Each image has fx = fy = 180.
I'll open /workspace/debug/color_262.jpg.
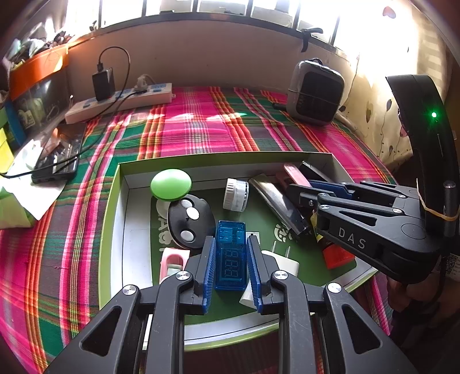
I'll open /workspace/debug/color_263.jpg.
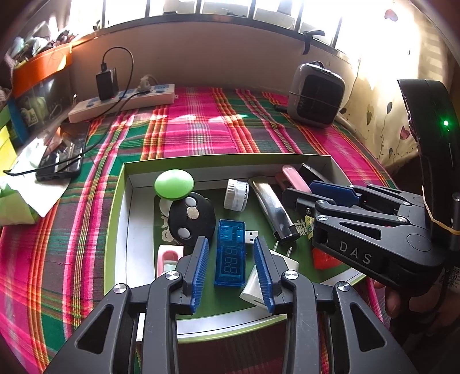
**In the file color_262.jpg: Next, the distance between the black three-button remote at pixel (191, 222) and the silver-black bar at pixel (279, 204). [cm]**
8.3

